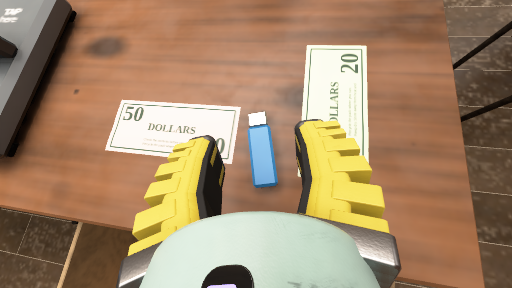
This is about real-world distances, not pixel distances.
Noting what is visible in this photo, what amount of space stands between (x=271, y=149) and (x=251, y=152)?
0.020 metres

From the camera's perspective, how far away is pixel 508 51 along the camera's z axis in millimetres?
1104

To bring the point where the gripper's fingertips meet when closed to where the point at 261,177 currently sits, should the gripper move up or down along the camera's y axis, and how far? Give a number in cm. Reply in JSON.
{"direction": "down", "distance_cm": 2.4}

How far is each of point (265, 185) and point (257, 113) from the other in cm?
7.5

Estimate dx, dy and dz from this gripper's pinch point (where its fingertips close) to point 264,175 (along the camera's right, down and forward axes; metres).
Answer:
(0.007, 0.022, 0.060)

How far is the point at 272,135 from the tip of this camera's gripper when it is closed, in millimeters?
85

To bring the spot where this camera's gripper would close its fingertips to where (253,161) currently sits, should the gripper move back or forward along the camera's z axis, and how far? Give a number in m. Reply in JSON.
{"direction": "forward", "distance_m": 0.065}

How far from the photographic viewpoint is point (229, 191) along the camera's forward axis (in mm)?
190

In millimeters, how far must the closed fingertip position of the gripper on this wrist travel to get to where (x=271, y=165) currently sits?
64

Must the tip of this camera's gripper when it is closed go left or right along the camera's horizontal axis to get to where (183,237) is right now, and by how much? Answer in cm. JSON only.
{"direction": "left", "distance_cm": 1.8}

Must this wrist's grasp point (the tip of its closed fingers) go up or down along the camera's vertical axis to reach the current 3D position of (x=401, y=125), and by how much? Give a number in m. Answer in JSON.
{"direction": "up", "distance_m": 0.027}

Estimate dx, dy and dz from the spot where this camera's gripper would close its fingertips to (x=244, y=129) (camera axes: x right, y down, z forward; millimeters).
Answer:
(-14, -24, 88)

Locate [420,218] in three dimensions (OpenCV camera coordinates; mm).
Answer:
(144, 65, 163)

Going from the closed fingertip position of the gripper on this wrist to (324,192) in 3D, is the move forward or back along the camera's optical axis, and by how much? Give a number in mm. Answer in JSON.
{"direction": "back", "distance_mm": 51}

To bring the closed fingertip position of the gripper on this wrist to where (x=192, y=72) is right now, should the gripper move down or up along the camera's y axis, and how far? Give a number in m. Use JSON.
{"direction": "up", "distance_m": 0.098}

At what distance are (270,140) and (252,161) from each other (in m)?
0.028

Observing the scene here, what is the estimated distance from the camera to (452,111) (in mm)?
182

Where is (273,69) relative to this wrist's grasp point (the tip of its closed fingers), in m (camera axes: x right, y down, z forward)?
(0.020, -0.097, 0.102)

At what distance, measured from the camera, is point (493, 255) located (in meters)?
0.872

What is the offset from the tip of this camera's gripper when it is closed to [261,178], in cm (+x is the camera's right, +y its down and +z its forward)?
(0.4, 2.5, 6.0)
